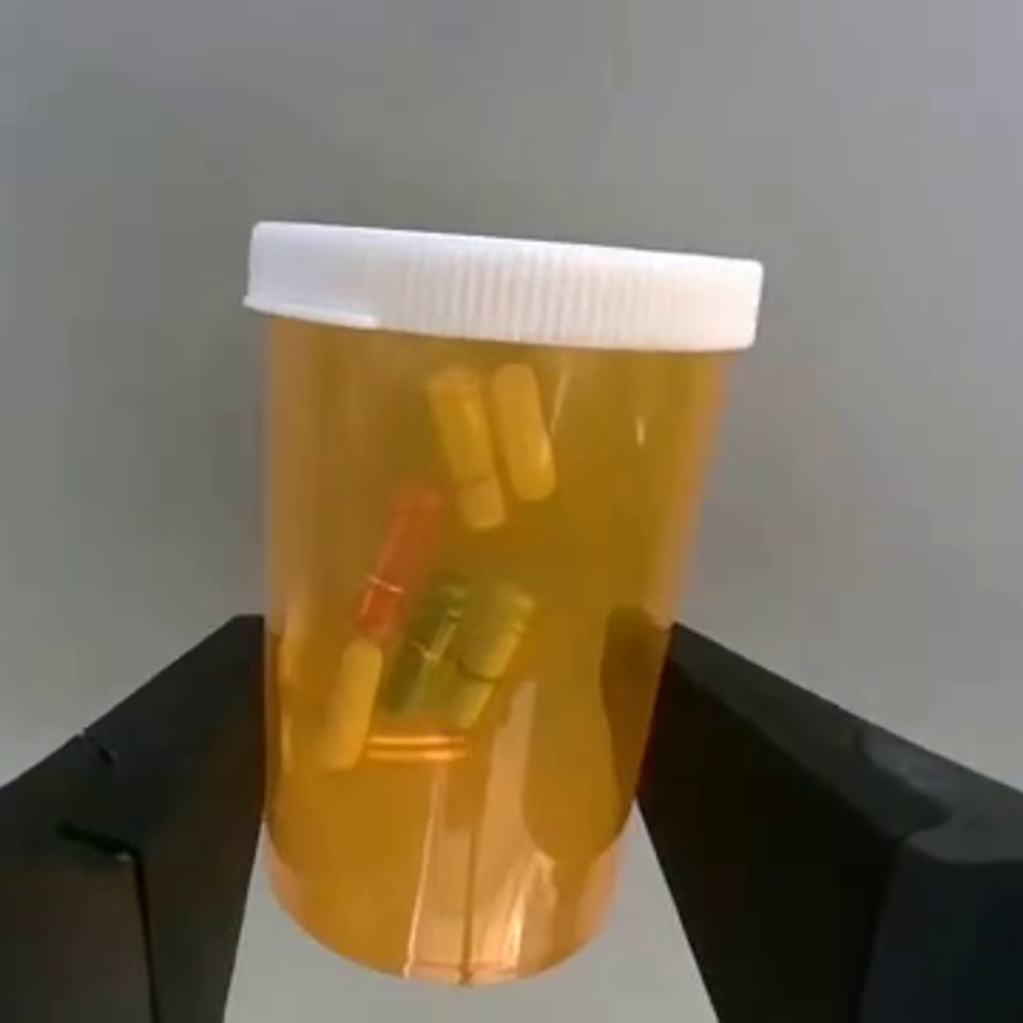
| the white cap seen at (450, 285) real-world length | 4.3 cm |
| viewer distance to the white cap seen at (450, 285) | 7.1 cm |
